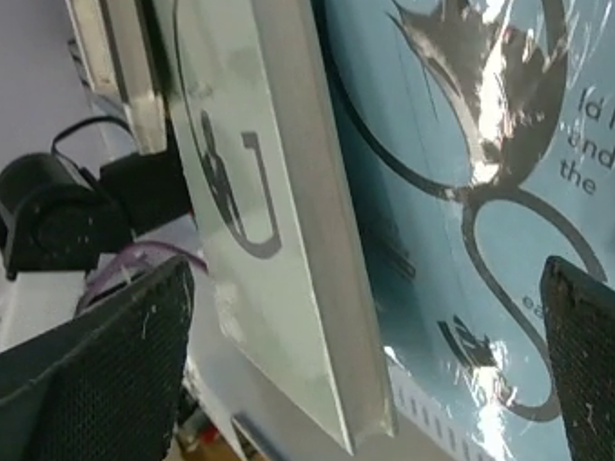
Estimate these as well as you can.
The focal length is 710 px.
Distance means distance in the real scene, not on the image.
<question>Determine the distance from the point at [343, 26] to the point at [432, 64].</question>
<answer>About 4 cm.</answer>
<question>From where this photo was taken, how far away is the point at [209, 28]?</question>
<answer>About 23 cm.</answer>
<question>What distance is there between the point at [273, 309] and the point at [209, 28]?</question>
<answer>About 10 cm.</answer>
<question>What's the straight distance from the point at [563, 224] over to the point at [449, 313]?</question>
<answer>About 6 cm.</answer>
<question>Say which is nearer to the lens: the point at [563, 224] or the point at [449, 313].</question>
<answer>The point at [563, 224].</answer>
